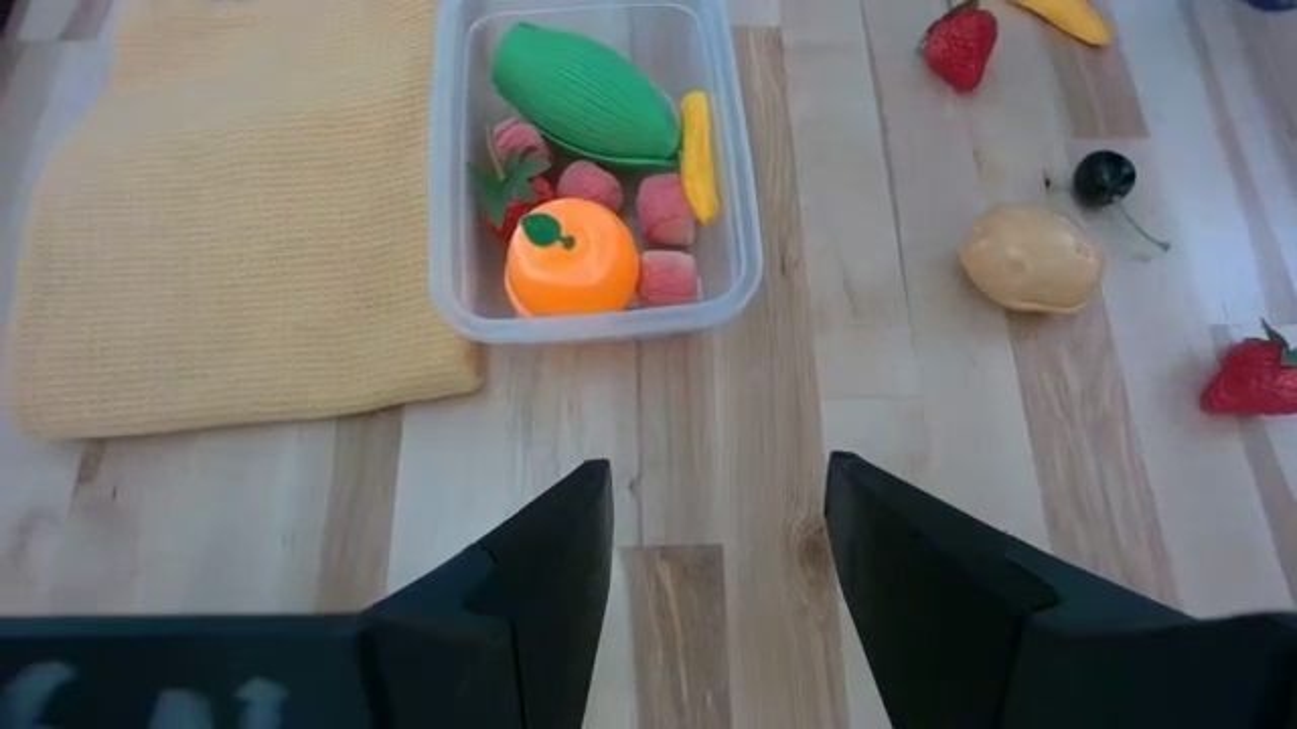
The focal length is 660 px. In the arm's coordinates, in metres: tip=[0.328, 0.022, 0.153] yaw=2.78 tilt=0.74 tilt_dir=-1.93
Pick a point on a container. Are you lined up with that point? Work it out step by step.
Container: pixel (450, 304)
Going straight down, the gripper lands at: (681, 575)
Offset right in the image ≈ -0.083 m
Offset up in the image ≈ 0.087 m
Image right, in the arm's axes = (cos(yaw), sin(yaw)) = (cos(2.78), sin(2.78)) = (-0.935, 0.354)
Image up, in the arm's axes = (-sin(yaw), cos(yaw)) = (-0.354, -0.935)
Move = offset right × image right + offset up × image up = -0.083 × (-0.935, 0.354) + 0.087 × (-0.354, -0.935) = (0.047, -0.111) m
New position = tip + move = (0.328, 0.022) + (0.047, -0.111) = (0.375, -0.089) m
Length of the move = √(0.047² + (-0.111)²) = 0.121 m
Lined up (within 0.02 m)? 0.121 ≥ 0.02, so no
